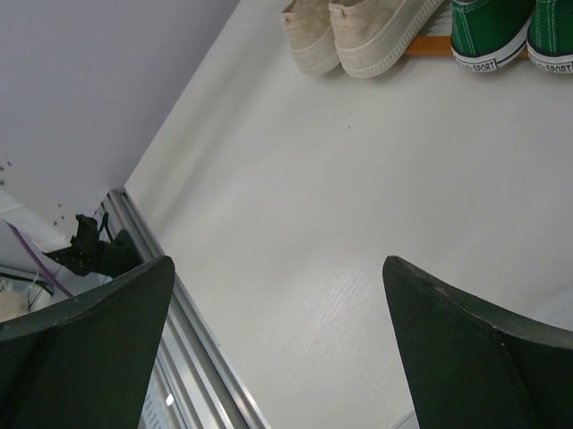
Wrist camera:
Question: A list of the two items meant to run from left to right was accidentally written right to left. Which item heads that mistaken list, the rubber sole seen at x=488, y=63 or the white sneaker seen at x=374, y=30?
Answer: The rubber sole.

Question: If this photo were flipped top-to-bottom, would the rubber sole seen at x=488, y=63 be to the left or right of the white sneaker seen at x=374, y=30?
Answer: Right.

